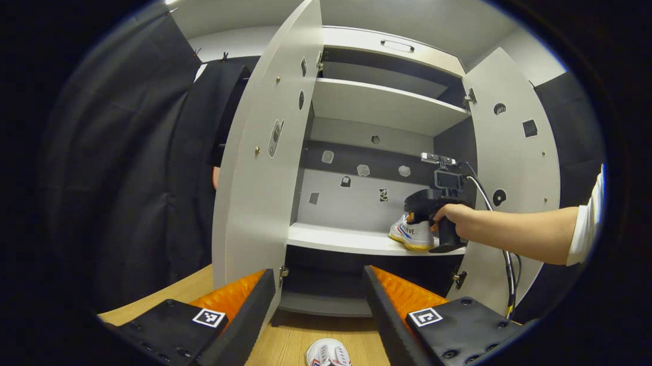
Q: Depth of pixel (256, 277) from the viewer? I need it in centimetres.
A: 12.3 cm.
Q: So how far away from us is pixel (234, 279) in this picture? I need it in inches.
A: 5.2 in.
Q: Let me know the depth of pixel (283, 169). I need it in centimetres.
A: 26.6 cm.
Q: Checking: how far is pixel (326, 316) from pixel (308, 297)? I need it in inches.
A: 5.9 in.
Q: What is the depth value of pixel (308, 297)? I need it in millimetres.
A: 399 mm.
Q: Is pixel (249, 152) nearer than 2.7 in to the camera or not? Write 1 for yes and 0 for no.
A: 0
